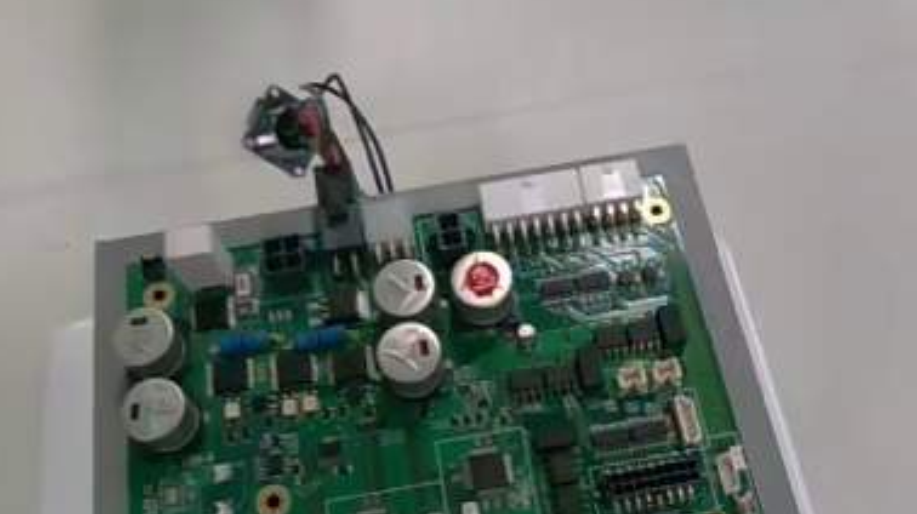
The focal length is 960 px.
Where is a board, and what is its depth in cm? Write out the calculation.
Pixel: (534, 507)
Endpoints: (128, 512), (731, 410)
Size in the image = sqrt((731 - 128)^2 + (512 - 410)^2) = 612 px
Physical size: about 17.2 cm
Depth = focal length * physical size / size in the image = 960 * 17.2 / 612 = 27.0 cm
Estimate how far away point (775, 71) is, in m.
0.500
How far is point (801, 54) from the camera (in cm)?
50.5
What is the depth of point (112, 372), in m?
0.282
